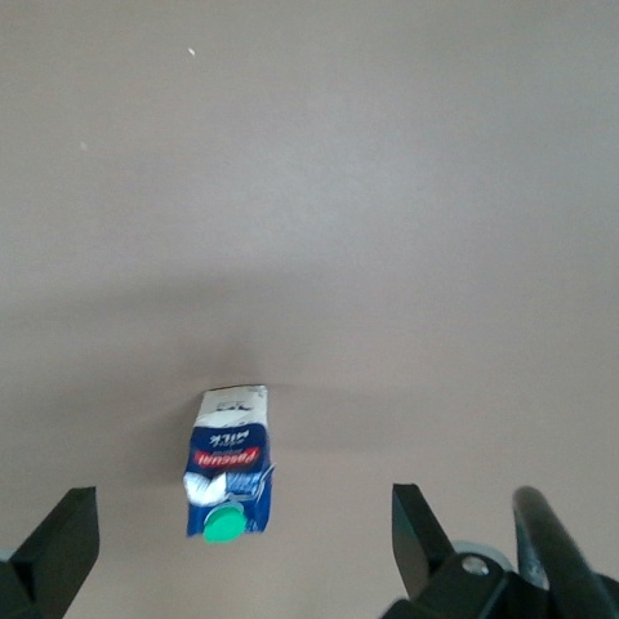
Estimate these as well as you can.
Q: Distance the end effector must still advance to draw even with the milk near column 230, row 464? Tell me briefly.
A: About 7.2 inches along the axis.
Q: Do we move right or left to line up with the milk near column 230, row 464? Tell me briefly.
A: Hmm, left.
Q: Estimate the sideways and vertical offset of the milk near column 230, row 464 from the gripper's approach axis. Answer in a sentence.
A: It's 0.8 inches to the left and 2.8 inches down in the gripper's frame.
